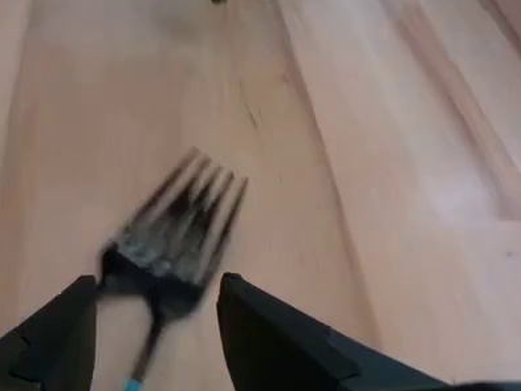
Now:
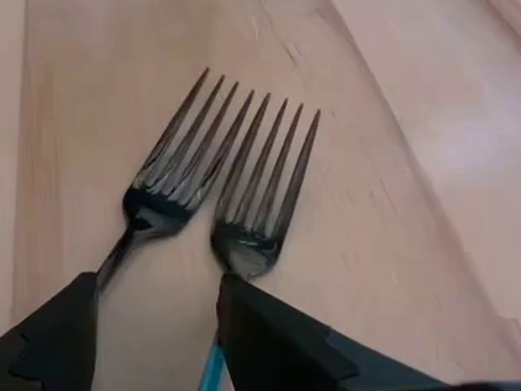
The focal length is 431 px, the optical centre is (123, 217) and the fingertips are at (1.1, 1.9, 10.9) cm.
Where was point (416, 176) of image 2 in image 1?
[344, 238]
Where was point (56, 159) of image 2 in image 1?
[27, 198]
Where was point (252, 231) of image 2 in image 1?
[186, 279]
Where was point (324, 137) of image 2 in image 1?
[260, 199]
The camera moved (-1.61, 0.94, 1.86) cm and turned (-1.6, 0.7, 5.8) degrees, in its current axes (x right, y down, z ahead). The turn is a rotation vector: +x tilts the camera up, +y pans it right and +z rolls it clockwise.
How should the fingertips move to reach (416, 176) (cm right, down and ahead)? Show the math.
In image 1: (344, 238)
Lens distortion: small
Without the rotation = (344, 238) rotated by (1.6, -0.7, -5.8) degrees = (338, 204)
Shift in x = 338 - 416 = -78 px
Pixels from centre = 338 - 123 = 215 px
Depth = (focal length · move right - pixels from centre · move ahead) / shift = (431 · (-1.61) - 215 · 1.86) / (-78) = (-693.91 - 399.9) / (-78) = -1093.81 / (-78) = 14.0 cm
Right of the camera ≈ 9.7 cm
Down from the camera ≈ -1.3 cm
Offset = (right, down, depth) - fingertips = (9.7, -1.3, 14.0) - (1.1, 1.9, 10.9) = (8.6, -3.2, 3.1) cm
Would the fingertips close on that exact spot? no
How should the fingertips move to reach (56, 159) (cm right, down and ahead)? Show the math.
In image 1: (27, 198)
Lens distortion: small
Without the rotation = (27, 198) rotated by (1.6, -0.7, -5.8) degrees = (19, 196)
Shift in x = 19 - 56 = -37 px
Pixels from centre = 19 - 123 = -104 px
Depth = (focal length · move right - pixels from centre · move ahead) / shift = (431 · (-1.61) - (-104) · 1.86) / (-37) = (-693.91 - (-193.44)) / (-37) = -500.47 / (-37) = 13.5 cm
Right of the camera = (x - centre x) · depth / focal length = (56 - 123) · 13.5 / 431 = -2.1 cm
Down from the camera = (y - centre y) · depth / focal length = (159 - 217) · 13.5 / 431 = -1.8 cm
Offset = (right, down, depth) - fingertips = (-2.1, -1.8, 13.5) - (1.1, 1.9, 10.9) = (-3.2, -3.7, 2.6) cm
Would the fingertips close on that exact spot? no
